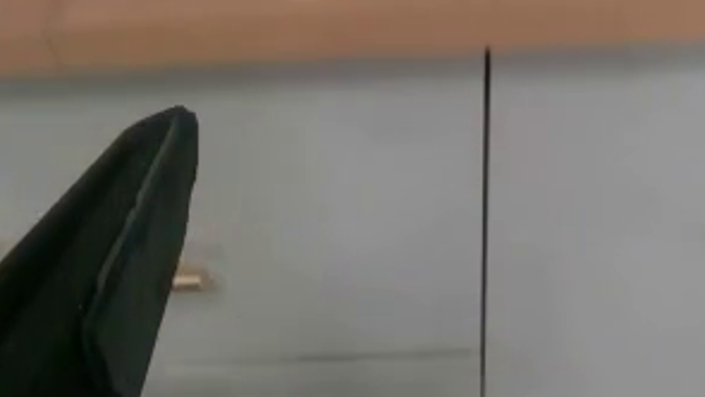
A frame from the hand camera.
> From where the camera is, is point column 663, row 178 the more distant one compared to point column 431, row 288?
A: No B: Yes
A: No
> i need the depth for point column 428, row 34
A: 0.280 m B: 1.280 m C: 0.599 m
A: 0.280 m
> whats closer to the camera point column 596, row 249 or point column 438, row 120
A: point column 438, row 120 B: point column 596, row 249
A: point column 438, row 120
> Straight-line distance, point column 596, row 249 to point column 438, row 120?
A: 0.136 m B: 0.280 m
A: 0.136 m
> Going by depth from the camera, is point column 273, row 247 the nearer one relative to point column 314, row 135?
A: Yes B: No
B: No
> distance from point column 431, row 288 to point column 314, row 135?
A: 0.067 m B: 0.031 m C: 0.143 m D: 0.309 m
C: 0.143 m
